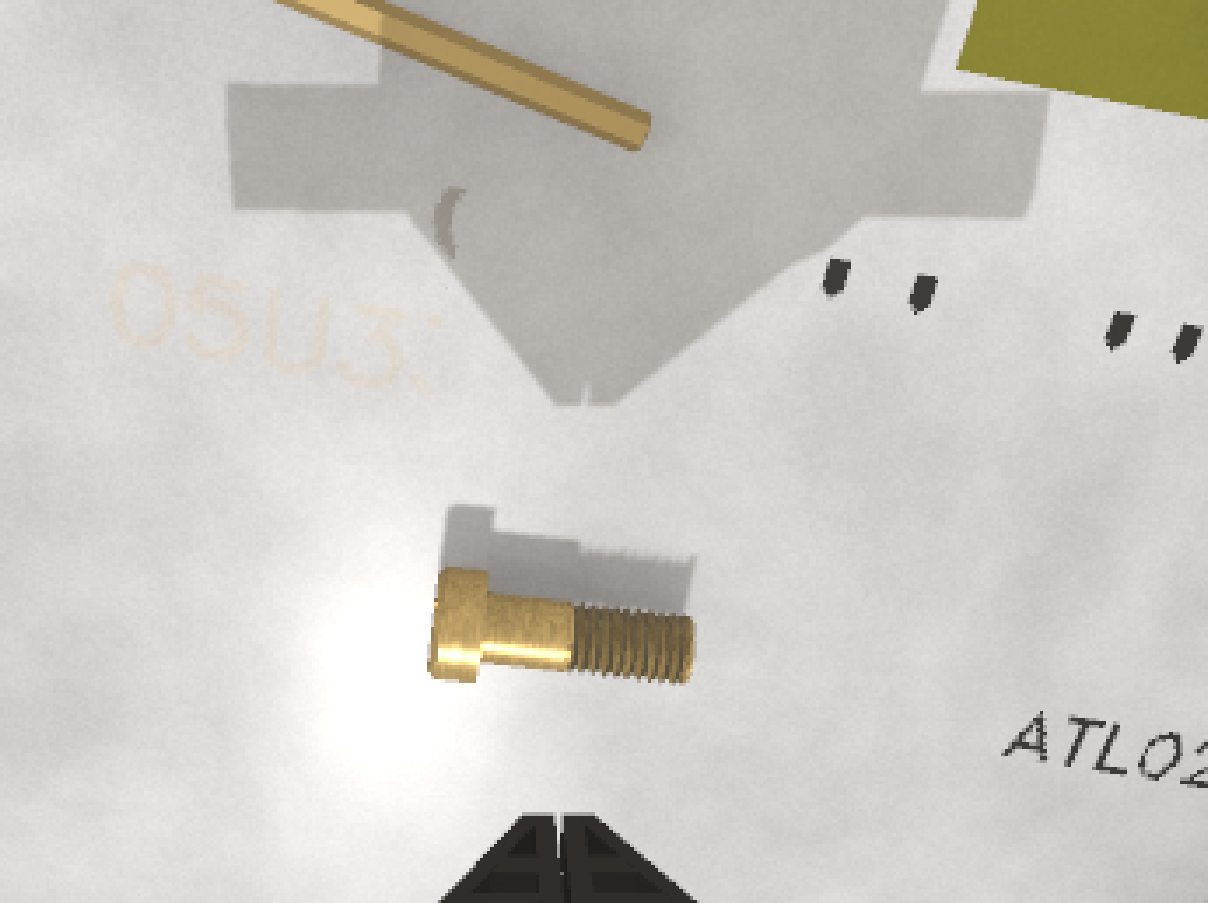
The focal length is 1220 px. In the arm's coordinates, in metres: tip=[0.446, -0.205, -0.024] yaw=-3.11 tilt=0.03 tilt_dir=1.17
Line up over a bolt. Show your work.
Bolt: pixel (551, 635)
Going straight down, the gripper lands at: (544, 651)
Error right in the image: about 0.001 m
Error up in the image: about 0.002 m
Image right, in the arm's axes = (cos(yaw), sin(yaw)) = (cos(-3.11), sin(-3.11)) = (-1.000, -0.032)
Image up, in the arm's axes = (-sin(yaw), cos(yaw)) = (0.032, -1.000)
Move = error right * image right + error up * image up = 0.001 * (-1.000, -0.032) + 0.002 * (0.032, -1.000) = (-0.001, -0.002) m
New position = tip + move = (0.446, -0.205) + (-0.001, -0.002) = (0.445, -0.207) m
Distance to move = sqrt((-0.001)^2 + (-0.002)^2) = 0.002 m
Lined up already (within 0.02 m)? 0.002 < 0.02, so yes
